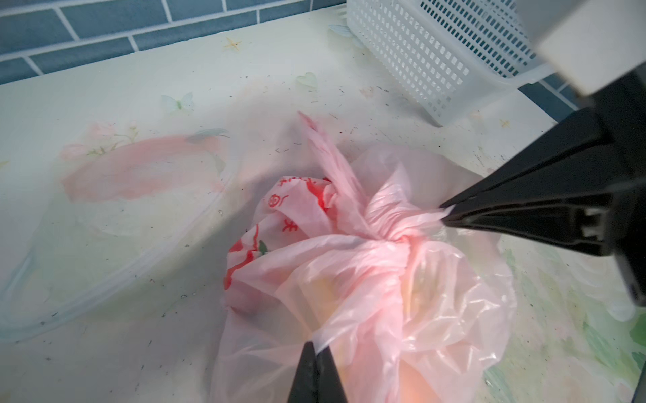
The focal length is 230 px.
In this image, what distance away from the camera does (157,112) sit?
0.299 metres

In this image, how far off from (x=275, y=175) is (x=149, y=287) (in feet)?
0.562

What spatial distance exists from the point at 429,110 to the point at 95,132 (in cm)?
46.5

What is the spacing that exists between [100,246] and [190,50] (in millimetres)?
300

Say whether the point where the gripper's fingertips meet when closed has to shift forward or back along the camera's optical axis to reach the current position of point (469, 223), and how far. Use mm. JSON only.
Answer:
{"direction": "forward", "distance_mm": 38}

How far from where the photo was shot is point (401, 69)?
0.373 meters

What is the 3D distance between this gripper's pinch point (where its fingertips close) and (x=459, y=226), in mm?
105

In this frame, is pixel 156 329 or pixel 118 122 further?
pixel 118 122

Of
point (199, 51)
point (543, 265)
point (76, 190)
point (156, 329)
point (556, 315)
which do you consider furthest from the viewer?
point (199, 51)

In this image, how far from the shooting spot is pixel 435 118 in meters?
0.366

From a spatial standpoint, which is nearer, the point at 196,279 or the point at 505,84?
the point at 196,279

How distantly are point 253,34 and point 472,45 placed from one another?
433 mm

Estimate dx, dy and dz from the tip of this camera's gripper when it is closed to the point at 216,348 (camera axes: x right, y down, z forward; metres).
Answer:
(-0.090, 0.063, 0.112)

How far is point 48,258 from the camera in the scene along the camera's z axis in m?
0.214

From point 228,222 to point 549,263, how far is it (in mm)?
421

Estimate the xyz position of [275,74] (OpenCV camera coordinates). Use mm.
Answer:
(-66, -212, 363)

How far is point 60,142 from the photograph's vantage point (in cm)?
26.2

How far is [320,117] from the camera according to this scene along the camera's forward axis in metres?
0.339

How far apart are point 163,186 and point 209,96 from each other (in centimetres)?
14.6

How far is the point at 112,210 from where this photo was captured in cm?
24.0

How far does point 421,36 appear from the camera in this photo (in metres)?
0.312

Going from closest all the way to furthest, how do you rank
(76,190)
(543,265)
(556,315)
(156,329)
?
(156,329) → (76,190) → (556,315) → (543,265)

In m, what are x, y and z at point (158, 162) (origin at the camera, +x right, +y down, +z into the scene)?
(-0.188, -0.061, 0.271)

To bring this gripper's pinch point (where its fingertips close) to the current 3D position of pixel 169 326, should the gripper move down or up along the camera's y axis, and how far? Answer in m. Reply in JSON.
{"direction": "down", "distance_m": 0.044}

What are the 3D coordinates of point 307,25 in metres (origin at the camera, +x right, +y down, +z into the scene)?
(-0.016, -0.340, 0.430)

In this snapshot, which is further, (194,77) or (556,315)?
(194,77)

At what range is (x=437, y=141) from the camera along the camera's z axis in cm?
35.9
